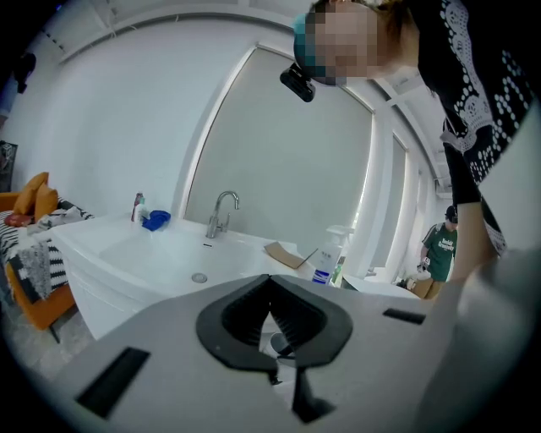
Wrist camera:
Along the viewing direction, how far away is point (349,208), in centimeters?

114.4 cm

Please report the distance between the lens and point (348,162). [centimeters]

107.1 cm

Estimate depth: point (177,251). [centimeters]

46.0 cm

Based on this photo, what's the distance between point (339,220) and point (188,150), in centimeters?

131.1 cm

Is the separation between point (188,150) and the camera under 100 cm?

yes

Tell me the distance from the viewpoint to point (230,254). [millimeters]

578 mm

